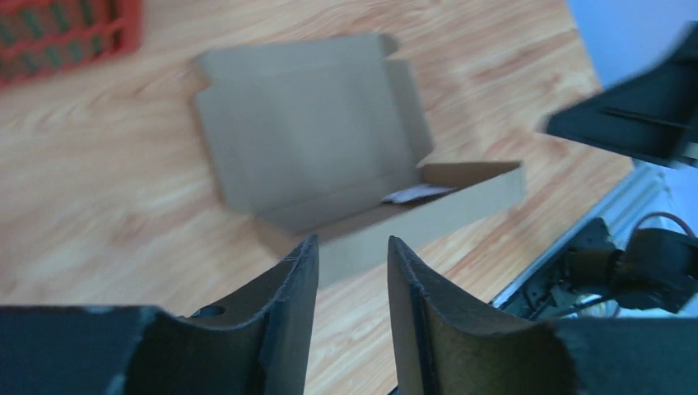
Operator: If the robot moves its gripper to the left, does the gripper head away from the red basket at pixel (62,34)? Return JSON.
Robot: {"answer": false}
Operator: Moving the cardboard at pixel (318,136) toward the red basket at pixel (62,34): up or down, as seen in the picture? Return JSON.
Robot: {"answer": "up"}
Operator: To put the cardboard at pixel (318,136) where the red basket at pixel (62,34) is, should it go right or left in the photo? Return JSON.
Robot: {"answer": "left"}
Operator: What depth direction, closer to the camera or farther from it, takes the cardboard at pixel (318,136) to the red basket at pixel (62,34)? Return JSON.
Robot: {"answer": "closer"}
